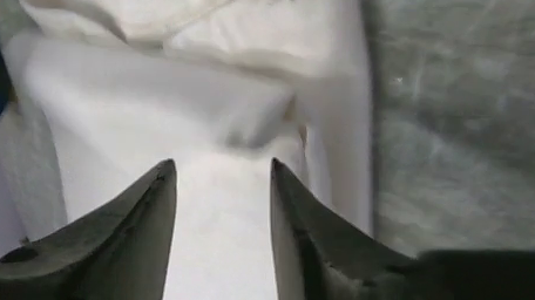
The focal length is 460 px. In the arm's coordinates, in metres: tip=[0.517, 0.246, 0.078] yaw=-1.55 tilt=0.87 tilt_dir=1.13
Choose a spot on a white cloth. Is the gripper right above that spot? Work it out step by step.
White cloth: pixel (219, 61)
Where the gripper would land: (271, 142)
Offset right in the image ≈ -0.041 m
Offset up in the image ≈ 0.015 m
Image right, in the arm's axes = (cos(yaw), sin(yaw)) = (cos(-1.55), sin(-1.55)) = (0.021, -1.000)
Image up, in the arm's axes = (-sin(yaw), cos(yaw)) = (1.000, 0.021)
Move = offset right × image right + offset up × image up = -0.041 × (0.021, -1.000) + 0.015 × (1.000, 0.021) = (0.014, 0.041) m
Target = tip + move = (0.517, 0.246) + (0.014, 0.041) = (0.531, 0.287) m
Distance to move = √(0.014² + 0.041²) = 0.043 m
Lined up (within 0.02 m)? 0.043 ≥ 0.02, so no
